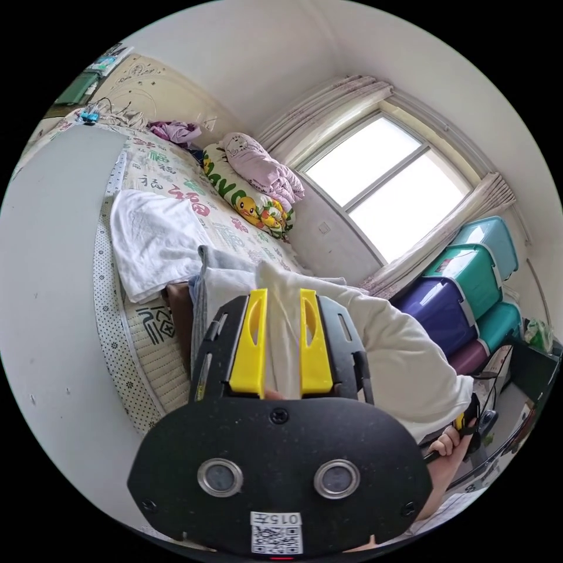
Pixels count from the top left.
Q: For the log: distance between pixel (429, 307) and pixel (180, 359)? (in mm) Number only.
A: 1102
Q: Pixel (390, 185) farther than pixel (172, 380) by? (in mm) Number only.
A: 1171
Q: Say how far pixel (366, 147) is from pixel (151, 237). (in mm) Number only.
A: 2385
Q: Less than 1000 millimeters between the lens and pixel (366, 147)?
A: Nope.
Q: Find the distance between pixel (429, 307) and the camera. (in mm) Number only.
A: 702
